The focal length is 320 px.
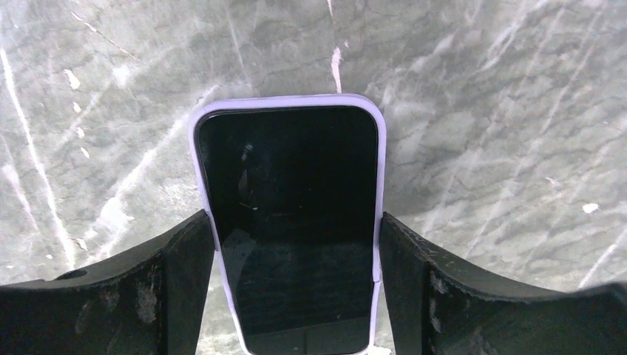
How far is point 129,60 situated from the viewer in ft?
0.390

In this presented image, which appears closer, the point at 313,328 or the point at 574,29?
the point at 574,29

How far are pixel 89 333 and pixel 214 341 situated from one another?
0.153 meters

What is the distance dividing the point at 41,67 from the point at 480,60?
0.551ft

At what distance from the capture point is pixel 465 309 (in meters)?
0.064

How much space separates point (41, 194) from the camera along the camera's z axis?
14.4 centimetres

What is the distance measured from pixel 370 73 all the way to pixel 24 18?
4.93 inches

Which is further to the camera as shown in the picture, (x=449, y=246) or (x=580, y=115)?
(x=449, y=246)

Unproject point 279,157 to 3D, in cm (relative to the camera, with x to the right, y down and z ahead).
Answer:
(-1.4, -0.9, 13.0)

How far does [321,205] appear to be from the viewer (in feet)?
0.465

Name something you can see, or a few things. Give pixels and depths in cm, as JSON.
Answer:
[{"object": "lilac case", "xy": [285, 100], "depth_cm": 12.4}]

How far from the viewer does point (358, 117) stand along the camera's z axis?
12.6cm

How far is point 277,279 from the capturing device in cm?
16.1

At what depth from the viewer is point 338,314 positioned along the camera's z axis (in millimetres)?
175

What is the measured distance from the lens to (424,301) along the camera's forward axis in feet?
0.282

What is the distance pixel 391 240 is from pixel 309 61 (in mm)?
75

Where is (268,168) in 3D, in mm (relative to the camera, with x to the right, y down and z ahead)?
(-18, -5, 133)

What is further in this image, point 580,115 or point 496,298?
point 580,115
